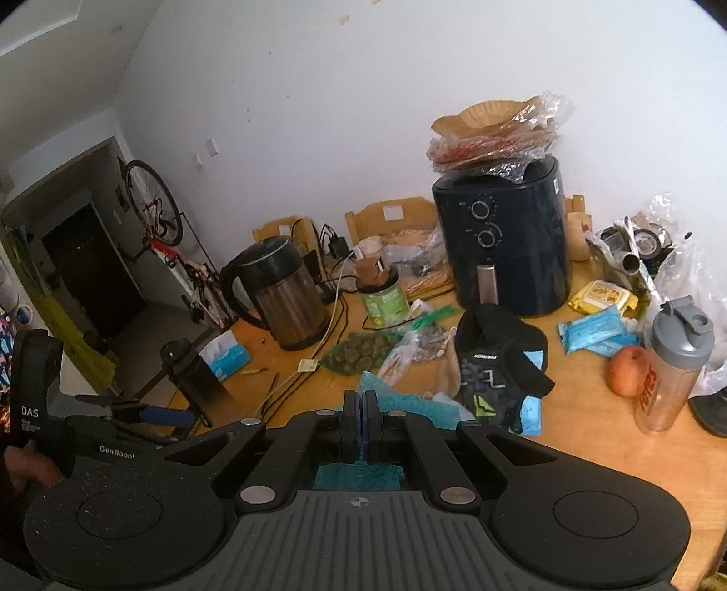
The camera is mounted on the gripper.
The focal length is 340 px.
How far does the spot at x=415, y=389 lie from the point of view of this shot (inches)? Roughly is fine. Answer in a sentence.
That's 23 inches.
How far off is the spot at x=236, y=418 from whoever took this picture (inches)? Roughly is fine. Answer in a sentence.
It's about 24 inches away.
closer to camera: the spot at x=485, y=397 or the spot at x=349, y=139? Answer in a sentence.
The spot at x=485, y=397 is closer.
